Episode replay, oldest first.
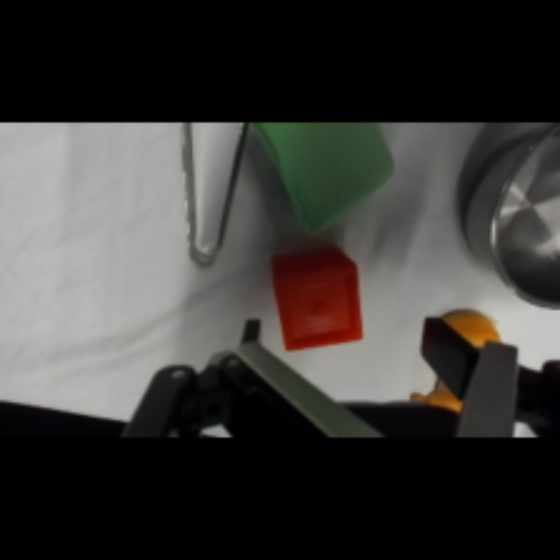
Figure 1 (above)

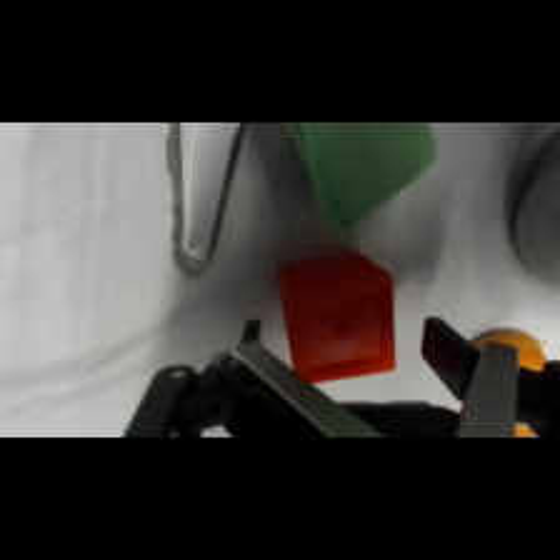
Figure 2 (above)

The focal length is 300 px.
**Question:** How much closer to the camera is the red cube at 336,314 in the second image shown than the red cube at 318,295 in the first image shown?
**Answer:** 4.8 centimeters

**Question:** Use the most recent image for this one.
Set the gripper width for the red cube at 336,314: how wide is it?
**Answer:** ~5.5 centimeters

